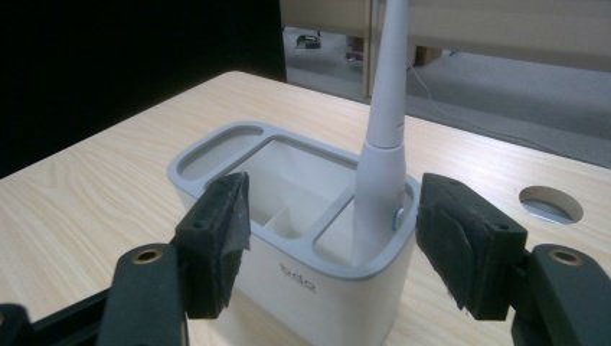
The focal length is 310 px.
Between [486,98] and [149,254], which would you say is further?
[486,98]

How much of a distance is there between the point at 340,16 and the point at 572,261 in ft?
5.344

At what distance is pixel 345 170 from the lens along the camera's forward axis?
0.197m

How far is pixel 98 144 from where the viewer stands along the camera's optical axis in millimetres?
437

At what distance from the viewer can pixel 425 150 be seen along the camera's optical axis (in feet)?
1.192

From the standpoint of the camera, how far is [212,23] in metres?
1.052

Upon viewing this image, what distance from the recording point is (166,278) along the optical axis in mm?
58

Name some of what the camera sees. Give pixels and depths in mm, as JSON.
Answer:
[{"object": "electric toothbrush", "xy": [379, 144], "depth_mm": 128}]

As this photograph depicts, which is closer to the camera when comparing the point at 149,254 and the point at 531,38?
the point at 149,254

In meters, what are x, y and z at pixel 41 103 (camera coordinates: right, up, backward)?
(-0.633, 0.167, -0.745)

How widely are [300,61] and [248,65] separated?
96.5cm

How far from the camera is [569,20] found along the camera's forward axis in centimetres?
106.3

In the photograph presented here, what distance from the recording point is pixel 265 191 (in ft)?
0.832

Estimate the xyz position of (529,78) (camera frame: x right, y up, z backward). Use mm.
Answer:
(1220, 512, -1687)

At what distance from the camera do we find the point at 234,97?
0.511 m

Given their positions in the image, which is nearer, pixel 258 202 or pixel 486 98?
pixel 258 202

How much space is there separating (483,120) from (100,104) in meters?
1.501

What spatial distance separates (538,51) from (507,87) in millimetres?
520
